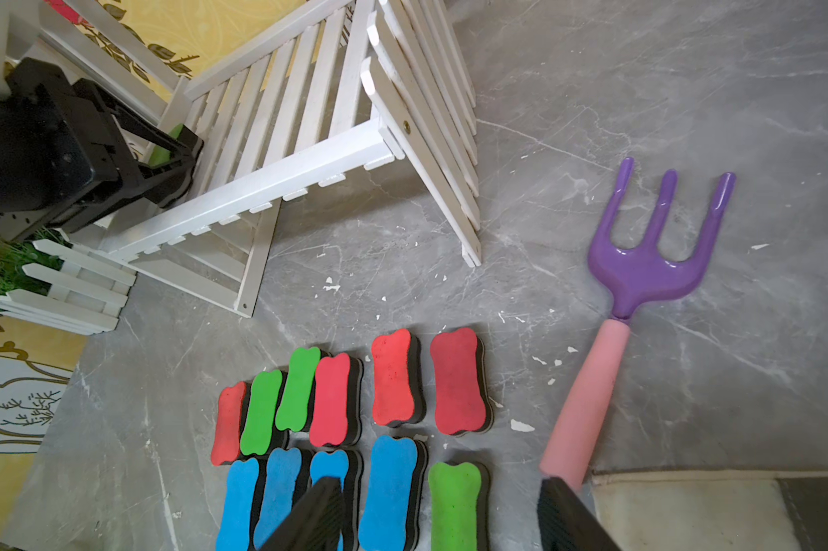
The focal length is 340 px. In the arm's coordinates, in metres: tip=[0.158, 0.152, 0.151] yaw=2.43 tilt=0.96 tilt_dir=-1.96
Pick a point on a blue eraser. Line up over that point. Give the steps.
Blue eraser: at (398, 460)
Where the gripper would land: (529, 481)
Gap right in the image ≈ -0.088 m
Gap up in the image ≈ 0.012 m
Image right, in the arm's axes = (cos(yaw), sin(yaw)) = (cos(2.43), sin(2.43)) = (-0.757, 0.653)
Image up, in the arm's axes = (-sin(yaw), cos(yaw)) = (-0.653, -0.757)
Move = gap right × image right + gap up × image up = -0.088 × (-0.757, 0.653) + 0.012 × (-0.653, -0.757) = (0.059, -0.067) m
New position = tip + move = (0.158, 0.152) + (0.059, -0.067) = (0.217, 0.085) m
Distance to move = √(0.059² + (-0.067)²) = 0.089 m
Already lined up (within 0.02 m)? 0.089 ≥ 0.02, so no
